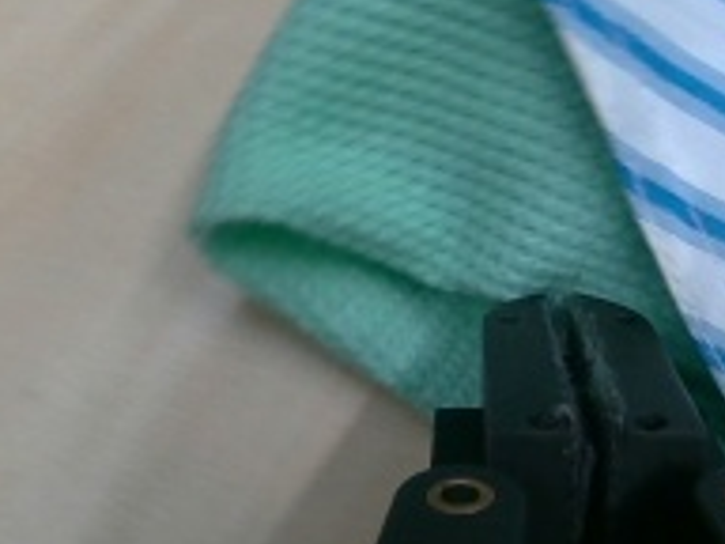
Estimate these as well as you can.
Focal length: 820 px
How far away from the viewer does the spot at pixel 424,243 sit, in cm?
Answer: Approximately 9.6cm.
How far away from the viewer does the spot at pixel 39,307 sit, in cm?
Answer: Approximately 12.3cm.
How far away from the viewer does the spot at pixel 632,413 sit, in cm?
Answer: Approximately 7.4cm.
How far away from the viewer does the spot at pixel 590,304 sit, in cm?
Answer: Approximately 9.3cm.
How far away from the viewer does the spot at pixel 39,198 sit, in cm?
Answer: Approximately 12.8cm.
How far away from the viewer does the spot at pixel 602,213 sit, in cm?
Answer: Approximately 9.3cm.
